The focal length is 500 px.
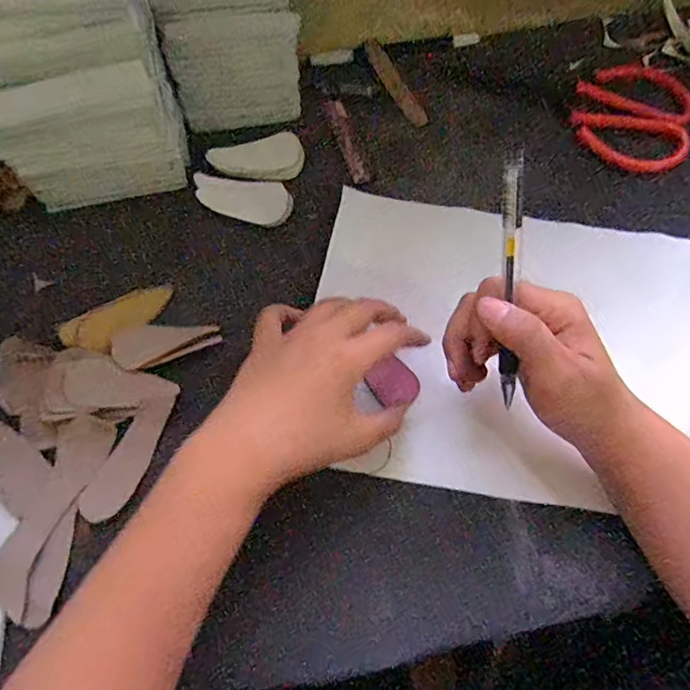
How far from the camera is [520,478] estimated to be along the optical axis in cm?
32.4

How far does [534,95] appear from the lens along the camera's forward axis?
16.26 inches

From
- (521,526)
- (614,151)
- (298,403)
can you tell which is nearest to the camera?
(298,403)

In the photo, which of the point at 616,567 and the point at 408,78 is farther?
the point at 408,78

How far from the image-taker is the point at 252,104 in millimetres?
385

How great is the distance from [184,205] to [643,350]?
13.79 inches

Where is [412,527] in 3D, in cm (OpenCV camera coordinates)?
(4.4, 12.0, 33.2)

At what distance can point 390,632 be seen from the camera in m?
0.310

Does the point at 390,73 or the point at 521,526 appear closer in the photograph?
the point at 521,526

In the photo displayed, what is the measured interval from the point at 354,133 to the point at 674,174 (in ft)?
0.847

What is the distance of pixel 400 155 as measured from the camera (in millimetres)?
409

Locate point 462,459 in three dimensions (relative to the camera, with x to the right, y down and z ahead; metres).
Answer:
(0.077, 0.075, 0.331)

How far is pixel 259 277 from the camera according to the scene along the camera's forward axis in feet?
1.193

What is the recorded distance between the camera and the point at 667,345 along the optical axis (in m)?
0.356

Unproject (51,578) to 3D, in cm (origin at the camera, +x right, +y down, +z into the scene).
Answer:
(-17.4, 13.9, 30.0)

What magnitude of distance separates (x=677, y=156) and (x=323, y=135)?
11.08 inches

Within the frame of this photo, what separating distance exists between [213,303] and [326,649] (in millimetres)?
233

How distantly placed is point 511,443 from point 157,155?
1.025ft

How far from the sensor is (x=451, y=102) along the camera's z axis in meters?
0.419

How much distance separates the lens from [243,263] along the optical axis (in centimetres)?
36.7

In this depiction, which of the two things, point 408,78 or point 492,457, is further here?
point 408,78

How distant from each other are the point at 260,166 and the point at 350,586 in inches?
12.05

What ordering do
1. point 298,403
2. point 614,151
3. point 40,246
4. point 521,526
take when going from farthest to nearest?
point 614,151 → point 40,246 → point 521,526 → point 298,403
